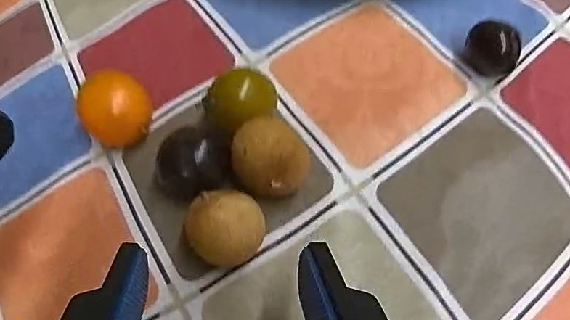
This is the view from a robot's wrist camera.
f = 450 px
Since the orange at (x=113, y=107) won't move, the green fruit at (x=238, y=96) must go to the left in the image to meet it.
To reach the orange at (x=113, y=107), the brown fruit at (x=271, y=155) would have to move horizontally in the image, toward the left.
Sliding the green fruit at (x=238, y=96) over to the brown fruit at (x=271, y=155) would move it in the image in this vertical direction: down.
